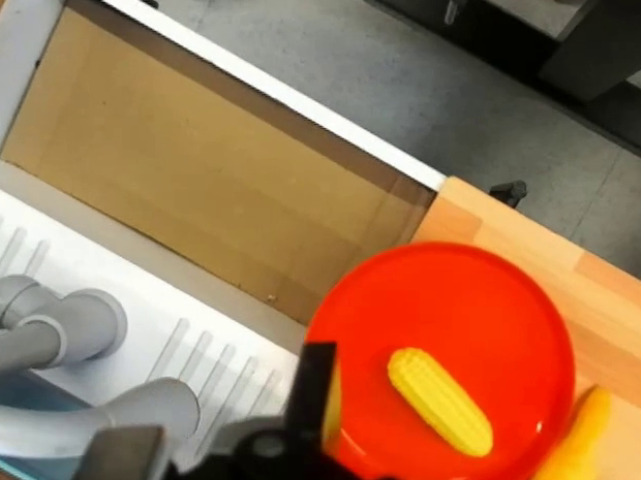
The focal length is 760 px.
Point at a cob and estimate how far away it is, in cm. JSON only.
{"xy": [441, 404], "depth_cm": 51.4}
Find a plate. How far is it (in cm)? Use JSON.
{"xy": [420, 291], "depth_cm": 52.2}
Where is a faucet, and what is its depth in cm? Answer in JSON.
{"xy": [7, 432], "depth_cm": 36.3}
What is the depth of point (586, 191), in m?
1.125
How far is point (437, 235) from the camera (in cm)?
52.6
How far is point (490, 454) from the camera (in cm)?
53.0
